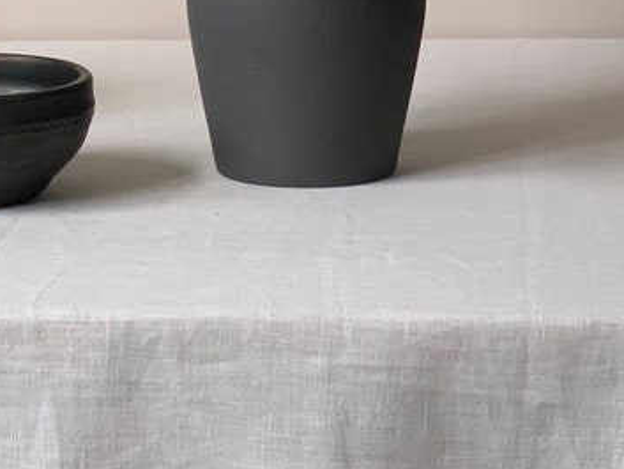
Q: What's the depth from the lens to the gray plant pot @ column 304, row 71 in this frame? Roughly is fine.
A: Relative to the camera, the gray plant pot @ column 304, row 71 sits at a depth of 64 inches.
